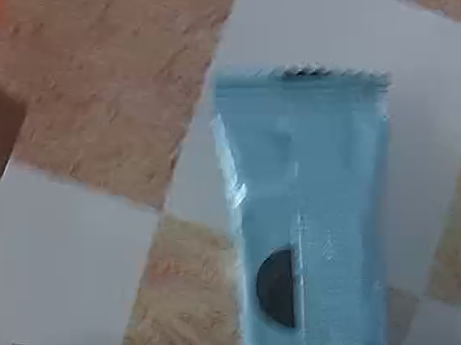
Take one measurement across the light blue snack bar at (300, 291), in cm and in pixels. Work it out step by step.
True size ~ 2.7 cm
Edge pixels: (241, 293), (384, 290)
Size in pixels = sqrt((384 - 241)**2 + (293 - 290)**2) = 143 px
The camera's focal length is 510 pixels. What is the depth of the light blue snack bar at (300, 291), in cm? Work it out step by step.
Depth = focal length * true size / size in pixels = 510 * 2.7 / 143 = 9.6 cm
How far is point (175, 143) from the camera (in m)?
0.112
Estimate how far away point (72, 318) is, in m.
0.110
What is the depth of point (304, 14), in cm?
11.3
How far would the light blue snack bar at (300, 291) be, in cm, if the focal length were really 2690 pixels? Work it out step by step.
Depth = focal length * true size / size in pixels = 2690 * 2.7 / 143 = 50.8 cm
